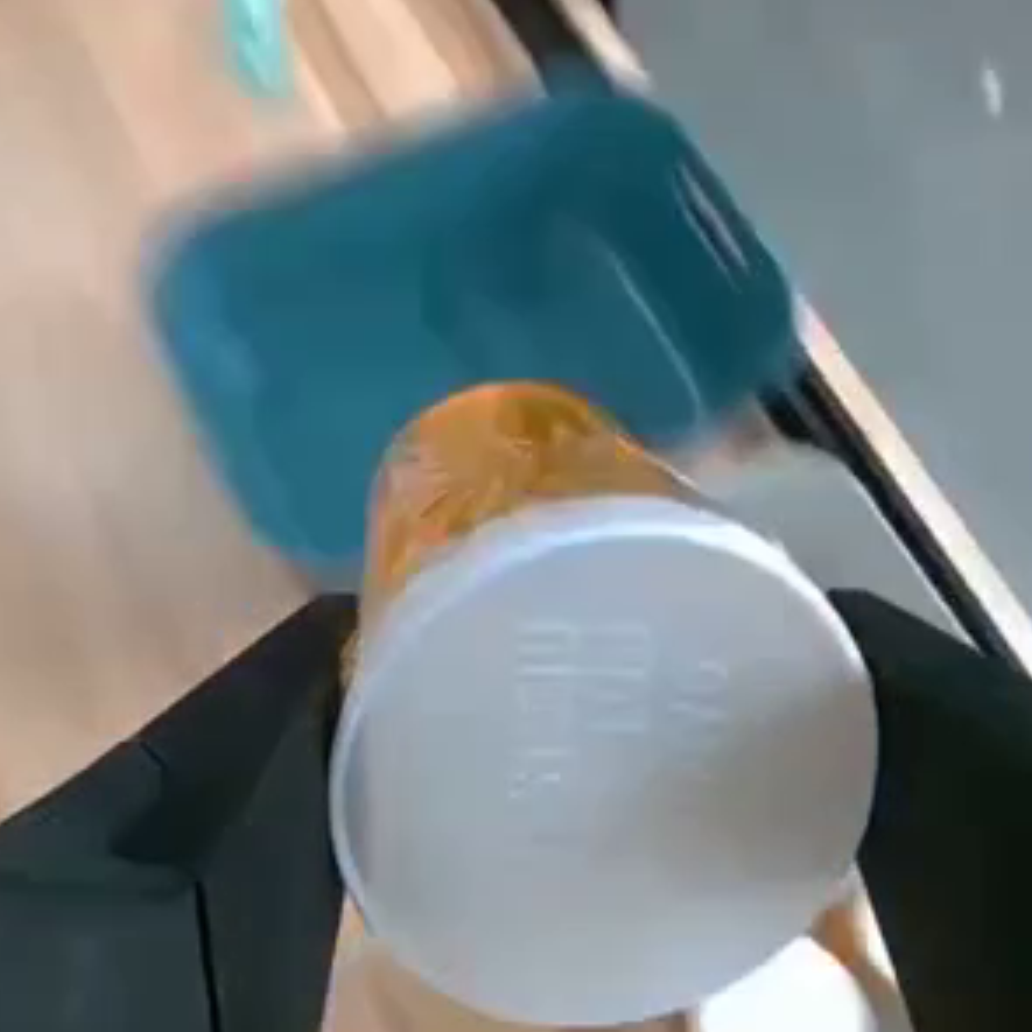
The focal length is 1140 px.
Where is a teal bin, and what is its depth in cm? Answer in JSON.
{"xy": [533, 250], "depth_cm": 47.8}
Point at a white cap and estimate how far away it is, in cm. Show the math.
Pixel: (610, 739)
Endpoints: (334, 760), (872, 760)
Size in pixels = 872 - 334 = 538 px
Physical size: about 4.2 cm
Depth = focal length * physical size / size in pixels = 1140 * 4.2 / 538 = 8.9 cm
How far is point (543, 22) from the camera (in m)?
0.536
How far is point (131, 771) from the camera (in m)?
0.070
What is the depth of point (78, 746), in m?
0.389
